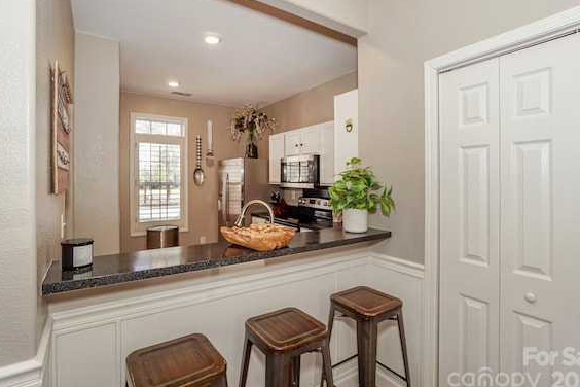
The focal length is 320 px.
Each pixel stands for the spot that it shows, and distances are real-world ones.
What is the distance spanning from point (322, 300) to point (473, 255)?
0.92m

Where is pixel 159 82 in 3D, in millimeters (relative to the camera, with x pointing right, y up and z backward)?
(-1697, 1451, -4198)

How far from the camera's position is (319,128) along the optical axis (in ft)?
12.1

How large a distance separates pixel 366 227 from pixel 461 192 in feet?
2.10

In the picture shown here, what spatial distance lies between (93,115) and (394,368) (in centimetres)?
309

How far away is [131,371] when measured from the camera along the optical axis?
1181 mm

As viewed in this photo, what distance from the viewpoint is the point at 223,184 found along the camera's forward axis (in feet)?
16.5

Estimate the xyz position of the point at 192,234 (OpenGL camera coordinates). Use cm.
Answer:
(-156, -65, -521)

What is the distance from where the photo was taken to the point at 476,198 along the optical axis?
1.67 m

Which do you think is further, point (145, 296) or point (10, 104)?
point (145, 296)

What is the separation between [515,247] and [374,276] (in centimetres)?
92

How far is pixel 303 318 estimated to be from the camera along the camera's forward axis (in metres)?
1.58

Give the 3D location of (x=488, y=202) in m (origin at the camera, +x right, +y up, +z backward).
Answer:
(1.04, -0.04, -1.62)

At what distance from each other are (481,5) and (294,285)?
1.82 meters

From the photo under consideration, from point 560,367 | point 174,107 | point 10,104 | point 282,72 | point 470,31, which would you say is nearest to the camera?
point 10,104

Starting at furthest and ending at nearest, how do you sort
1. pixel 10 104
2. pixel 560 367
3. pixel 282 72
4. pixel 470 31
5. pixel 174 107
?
pixel 174 107
pixel 282 72
pixel 470 31
pixel 560 367
pixel 10 104

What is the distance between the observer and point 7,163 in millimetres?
946

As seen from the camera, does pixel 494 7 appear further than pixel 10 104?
Yes

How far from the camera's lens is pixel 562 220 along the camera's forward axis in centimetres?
136

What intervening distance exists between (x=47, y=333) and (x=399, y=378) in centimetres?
195

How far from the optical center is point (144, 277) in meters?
1.29

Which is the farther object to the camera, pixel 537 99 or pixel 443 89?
pixel 443 89

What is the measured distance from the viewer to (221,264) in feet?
4.83
